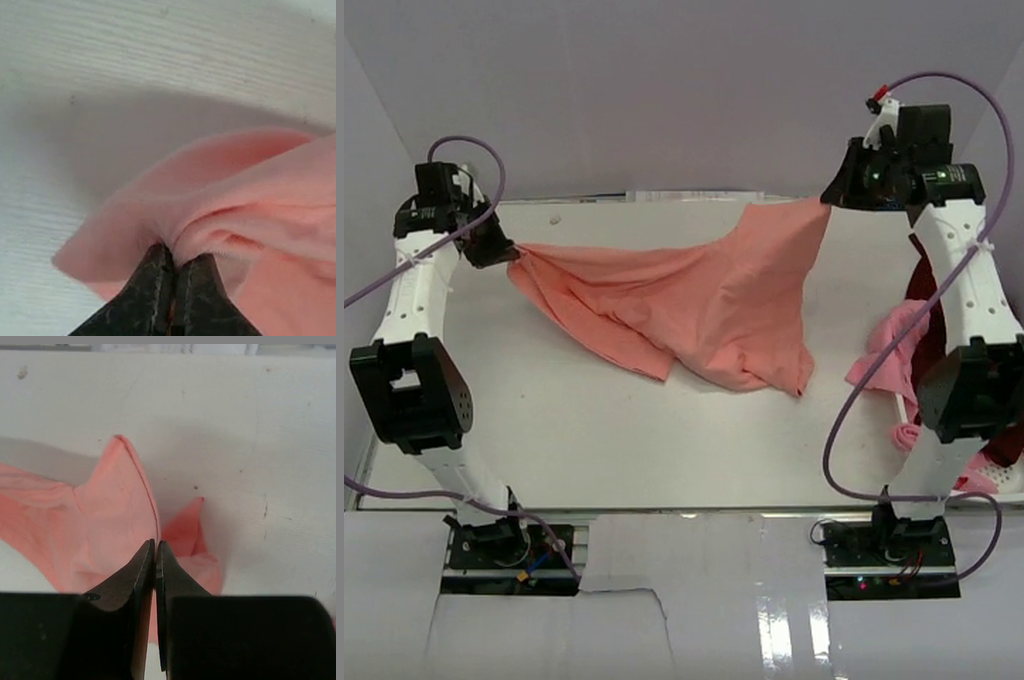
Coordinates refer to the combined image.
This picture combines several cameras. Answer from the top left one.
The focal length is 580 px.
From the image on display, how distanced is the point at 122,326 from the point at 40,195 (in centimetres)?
23.1

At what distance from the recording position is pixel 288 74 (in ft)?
1.14

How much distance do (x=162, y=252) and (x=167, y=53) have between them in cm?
20.3

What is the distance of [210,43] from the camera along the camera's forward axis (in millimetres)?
328

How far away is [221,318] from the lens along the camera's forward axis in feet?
0.31

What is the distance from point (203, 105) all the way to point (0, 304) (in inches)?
6.23

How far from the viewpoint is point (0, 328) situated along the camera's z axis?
0.32 metres

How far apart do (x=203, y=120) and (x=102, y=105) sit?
0.196 ft

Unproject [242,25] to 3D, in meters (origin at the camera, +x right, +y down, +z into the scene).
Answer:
(0.043, -0.081, 0.333)

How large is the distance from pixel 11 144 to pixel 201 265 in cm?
20.3

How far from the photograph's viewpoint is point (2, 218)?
31.0 cm

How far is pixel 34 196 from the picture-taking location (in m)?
0.31

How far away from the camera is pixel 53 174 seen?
31.5cm

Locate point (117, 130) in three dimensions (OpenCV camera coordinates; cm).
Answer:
(-2.7, -2.0, 32.1)

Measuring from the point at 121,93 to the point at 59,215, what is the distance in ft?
0.24

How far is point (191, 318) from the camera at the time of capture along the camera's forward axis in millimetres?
94

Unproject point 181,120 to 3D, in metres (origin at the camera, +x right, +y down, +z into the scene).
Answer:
(0.008, -0.027, 0.332)

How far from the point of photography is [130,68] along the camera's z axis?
31.7 centimetres
